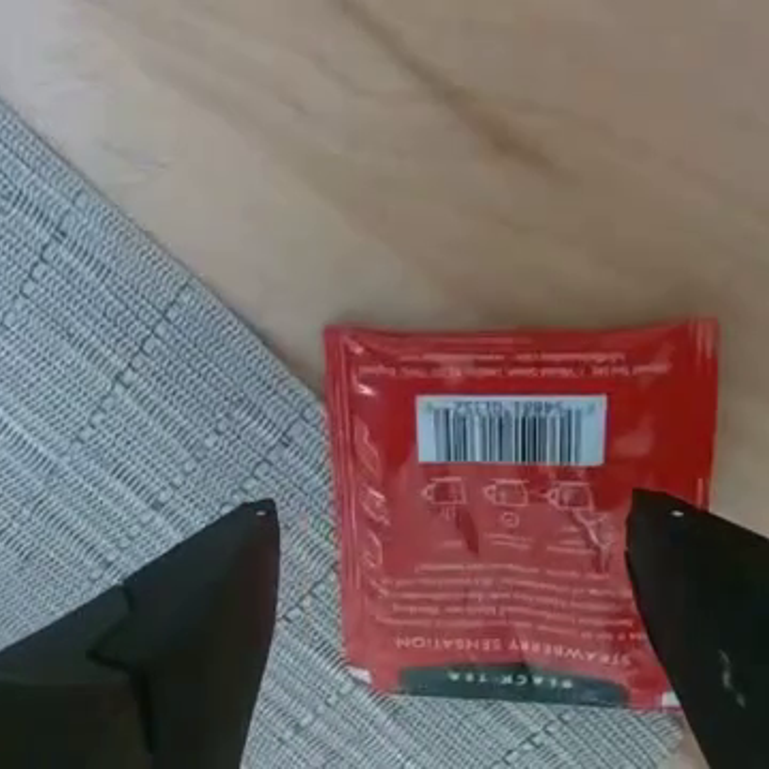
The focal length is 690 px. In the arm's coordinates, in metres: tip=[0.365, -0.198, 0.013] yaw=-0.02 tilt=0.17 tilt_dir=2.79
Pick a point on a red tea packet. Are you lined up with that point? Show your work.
Red tea packet: at (522, 513)
Spot straight below the gripper: (449, 490)
Error right in the picture ≈ 0.012 m
Error up in the picture ≈ -0.004 m
Picture right, in the arm's axes = (cos(yaw), sin(yaw)) = (cos(-0.02), sin(-0.02)) = (1.000, -0.020)
Picture up, in the arm's axes = (-sin(yaw), cos(yaw)) = (0.020, 1.000)
Move = error right × picture right + error up × picture up = 0.012 × (1.000, -0.020) + (-0.004) × (0.020, 1.000) = (0.012, -0.004) m
Goal = tip + move = (0.365, -0.198) + (0.012, -0.004) = (0.377, -0.202) m
Length of the move = √(0.012² + (-0.004)²) = 0.013 m
Lined up (within 0.02 m)? 0.013 < 0.02, so yes
